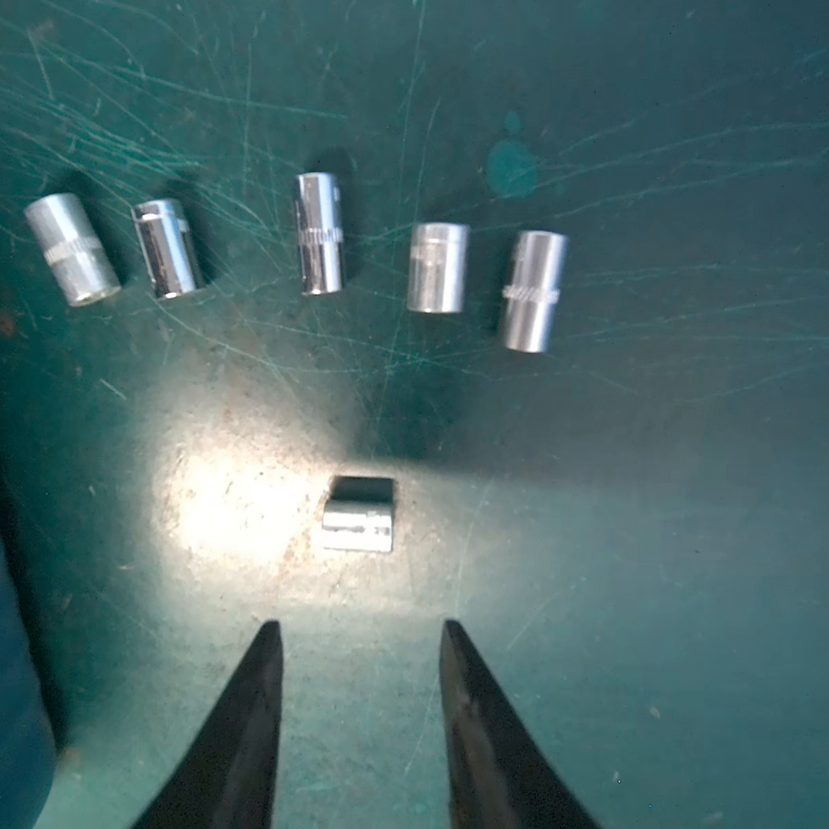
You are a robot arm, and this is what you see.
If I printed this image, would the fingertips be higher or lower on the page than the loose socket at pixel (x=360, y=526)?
Lower.
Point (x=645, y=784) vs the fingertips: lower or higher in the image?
Lower.
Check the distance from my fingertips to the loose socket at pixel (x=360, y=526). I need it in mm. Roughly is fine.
36 mm.
